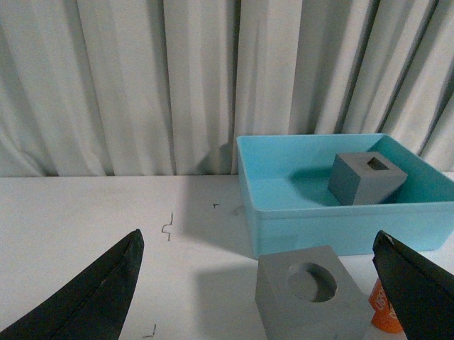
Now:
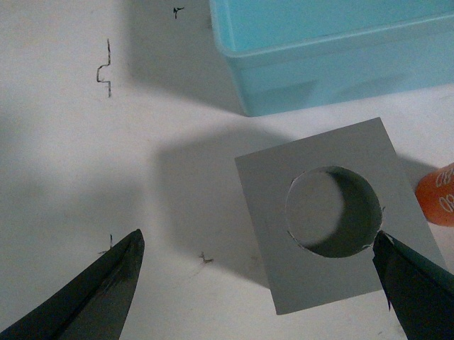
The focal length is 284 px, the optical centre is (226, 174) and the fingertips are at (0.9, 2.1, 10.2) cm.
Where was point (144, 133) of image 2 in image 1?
[189, 262]
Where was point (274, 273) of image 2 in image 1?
[283, 311]
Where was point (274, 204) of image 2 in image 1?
[282, 277]
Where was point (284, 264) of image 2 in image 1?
[290, 306]
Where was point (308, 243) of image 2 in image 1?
[302, 298]
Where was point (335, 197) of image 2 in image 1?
[313, 283]
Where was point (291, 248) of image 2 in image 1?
[293, 299]
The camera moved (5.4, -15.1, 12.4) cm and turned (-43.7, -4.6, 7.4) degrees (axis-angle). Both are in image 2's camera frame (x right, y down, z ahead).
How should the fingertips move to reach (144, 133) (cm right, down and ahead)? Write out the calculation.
Same point in image 1: (189, 262)
Lens distortion: small
With the camera's turn undone = (189, 262) rotated by (43.7, 4.6, -7.4) degrees = (209, 36)
Disparity in y = 36 - 133 = -97 px
Pixels from centre = 36 - 174 = -138 px
Depth = (focal length * move down - pixels from centre * move ahead) / disparity = (284 * (-15.1) - (-138) * 12.4) / (-97) = (-4288.4 - (-1711.2)) / (-97) = -2577.2 / (-97) = 26.6 cm
Right of the camera = (x - centre x) * depth / focal length = (144 - 226) * 26.6 / 284 = -7.7 cm
Down from the camera = (y - centre y) * depth / focal length = (133 - 174) * 26.6 / 284 = -3.8 cm
From the fingertips = (right, down, depth) - fingertips = (-7.7, -3.8, 26.6) - (0.9, 2.1, 10.2) = (-8.6, -5.9, 16.4) cm
Between the fingers? no
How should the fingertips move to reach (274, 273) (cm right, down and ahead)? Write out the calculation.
Same point in image 1: (283, 311)
Lens distortion: small
With the camera's turn undone = (283, 311) rotated by (43.7, 4.6, -7.4) degrees = (307, 73)
Disparity in y = 73 - 273 = -200 px
Pixels from centre = 73 - 174 = -101 px
Depth = (focal length * move down - pixels from centre * move ahead) / disparity = (284 * (-15.1) - (-101) * 12.4) / (-200) = (-4288.4 - (-1252.4)) / (-200) = -3036 / (-200) = 15.2 cm
Right of the camera = (x - centre x) * depth / focal length = (274 - 226) * 15.2 / 284 = 2.6 cm
Down from the camera = (y - centre y) * depth / focal length = (273 - 174) * 15.2 / 284 = 5.3 cm
From the fingertips = (right, down, depth) - fingertips = (2.6, 5.3, 15.2) - (0.9, 2.1, 10.2) = (1.7, 3.2, 5.0) cm
Between the fingers? no
